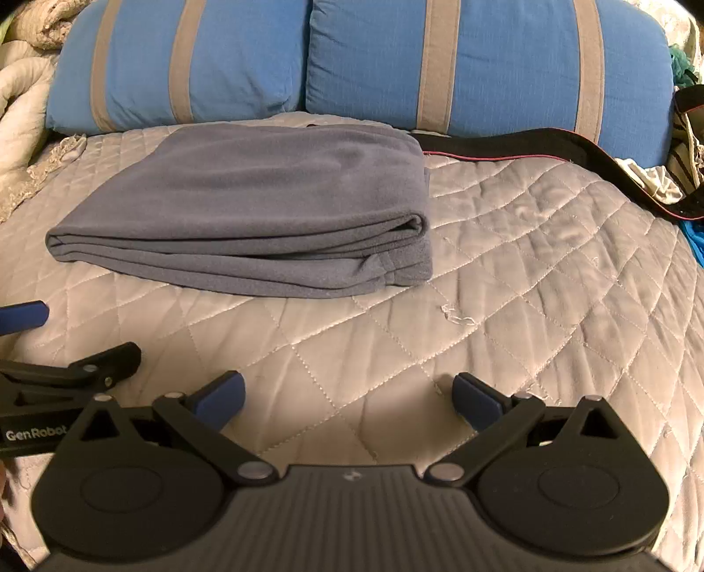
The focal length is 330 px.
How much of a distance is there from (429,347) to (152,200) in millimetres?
215

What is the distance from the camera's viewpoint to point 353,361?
15.9cm

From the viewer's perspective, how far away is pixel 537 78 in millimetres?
298

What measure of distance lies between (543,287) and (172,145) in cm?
35.6

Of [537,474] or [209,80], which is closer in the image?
[537,474]

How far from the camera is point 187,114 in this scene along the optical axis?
16.60 inches

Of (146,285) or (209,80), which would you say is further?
(209,80)

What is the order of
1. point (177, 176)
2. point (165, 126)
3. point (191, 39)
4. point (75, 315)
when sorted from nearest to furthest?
point (75, 315) < point (177, 176) < point (191, 39) < point (165, 126)

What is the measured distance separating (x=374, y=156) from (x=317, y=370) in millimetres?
164

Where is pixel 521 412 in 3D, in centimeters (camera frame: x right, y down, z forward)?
(4.7, 3.1, 7.7)

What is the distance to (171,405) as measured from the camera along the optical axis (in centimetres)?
7.8

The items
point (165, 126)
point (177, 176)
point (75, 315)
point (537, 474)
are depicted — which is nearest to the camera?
point (537, 474)

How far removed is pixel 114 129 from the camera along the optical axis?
1.444 ft

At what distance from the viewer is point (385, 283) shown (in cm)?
19.2

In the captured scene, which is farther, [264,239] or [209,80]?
[209,80]

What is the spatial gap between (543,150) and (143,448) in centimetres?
43.5

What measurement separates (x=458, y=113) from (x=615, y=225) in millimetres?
239

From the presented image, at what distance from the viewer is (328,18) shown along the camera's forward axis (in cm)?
32.3

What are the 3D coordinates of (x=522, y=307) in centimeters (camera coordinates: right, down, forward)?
(10.9, 0.5, 18.5)

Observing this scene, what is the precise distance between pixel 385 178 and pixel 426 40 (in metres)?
0.280

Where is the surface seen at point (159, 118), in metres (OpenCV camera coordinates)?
(-0.326, -0.310, 0.427)

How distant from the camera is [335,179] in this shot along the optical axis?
0.684 feet

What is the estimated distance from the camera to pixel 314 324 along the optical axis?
17.4 cm
